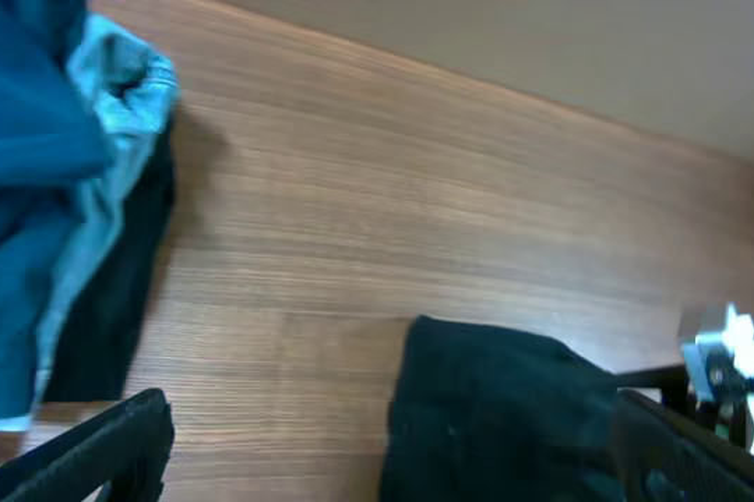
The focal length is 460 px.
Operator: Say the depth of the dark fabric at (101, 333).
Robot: 282 mm
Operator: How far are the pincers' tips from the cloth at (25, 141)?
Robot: 228 mm
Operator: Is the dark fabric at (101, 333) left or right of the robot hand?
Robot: left
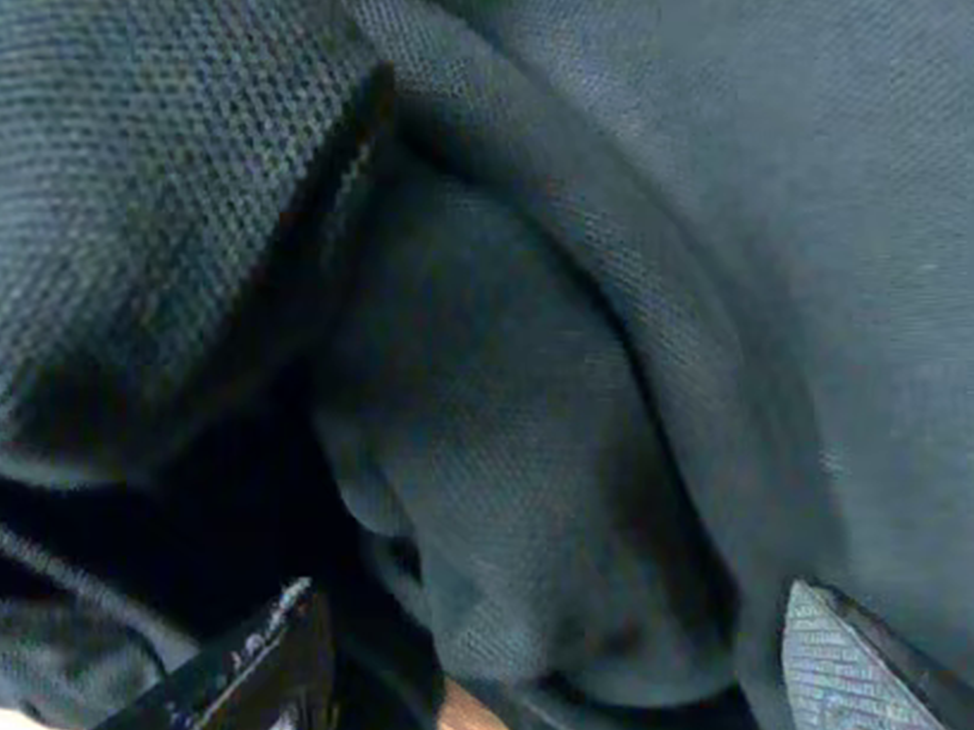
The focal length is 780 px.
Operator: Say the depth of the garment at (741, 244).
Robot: 113 mm
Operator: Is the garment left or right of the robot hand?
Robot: right
